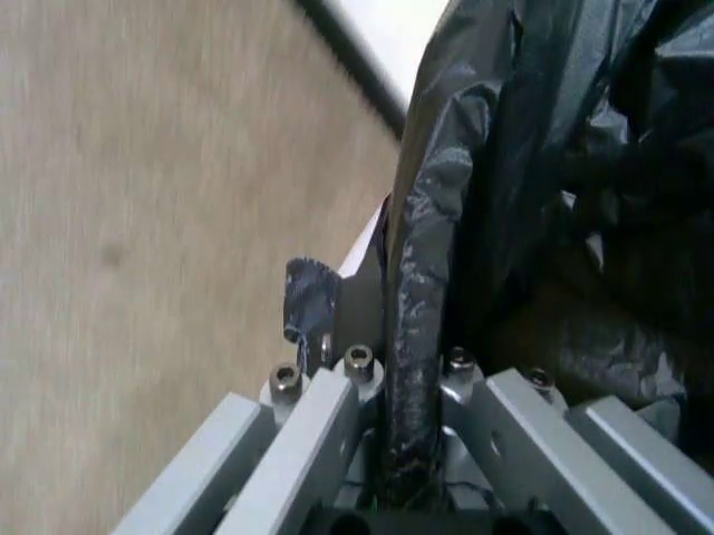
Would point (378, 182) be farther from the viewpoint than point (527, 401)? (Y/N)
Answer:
Y.
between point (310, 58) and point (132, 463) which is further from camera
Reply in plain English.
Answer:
Point (310, 58) sits farther back.
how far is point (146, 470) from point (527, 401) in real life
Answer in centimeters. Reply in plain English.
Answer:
Looks like 42.2 cm.
